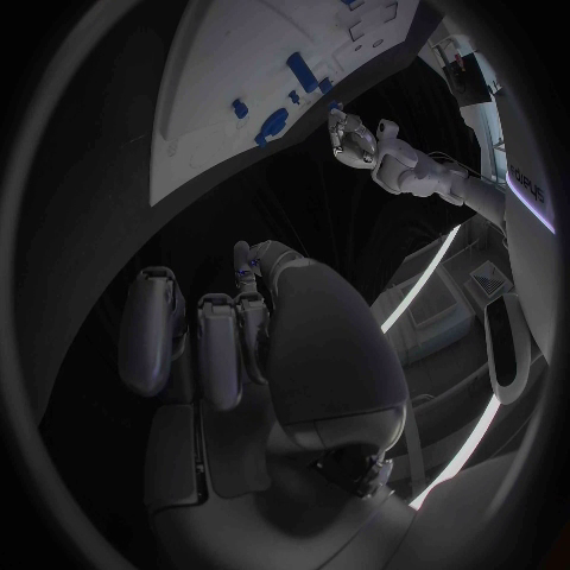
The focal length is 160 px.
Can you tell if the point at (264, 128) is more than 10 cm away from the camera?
yes
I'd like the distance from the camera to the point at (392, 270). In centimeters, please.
128.8 cm
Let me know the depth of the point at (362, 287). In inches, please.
49.5 in
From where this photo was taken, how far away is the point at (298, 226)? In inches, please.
33.8 in
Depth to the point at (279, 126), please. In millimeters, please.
248 mm
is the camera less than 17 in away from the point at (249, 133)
yes
